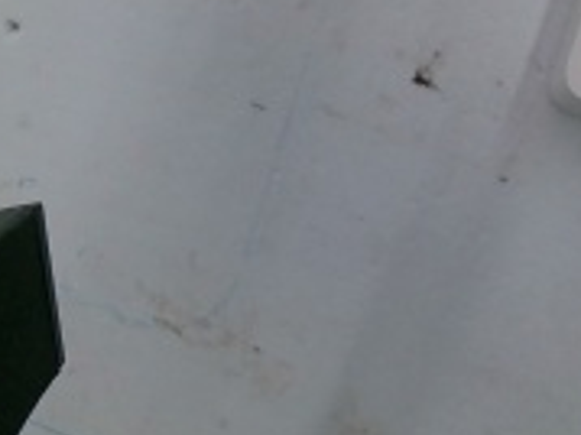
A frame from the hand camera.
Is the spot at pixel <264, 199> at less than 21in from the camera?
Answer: Yes.
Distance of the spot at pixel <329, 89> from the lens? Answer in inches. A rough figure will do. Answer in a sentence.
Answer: The spot at pixel <329, 89> is at a depth of 10in.
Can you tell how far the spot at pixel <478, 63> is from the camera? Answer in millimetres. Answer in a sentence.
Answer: Looking through the camera, the spot at pixel <478, 63> is about 231mm away.
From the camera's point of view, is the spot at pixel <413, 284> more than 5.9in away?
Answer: Yes.
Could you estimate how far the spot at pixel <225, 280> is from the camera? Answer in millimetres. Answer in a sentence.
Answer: The depth of the spot at pixel <225, 280> is 256mm.
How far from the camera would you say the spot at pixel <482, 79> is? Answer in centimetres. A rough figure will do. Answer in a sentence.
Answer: The spot at pixel <482, 79> sits 23cm from the camera.
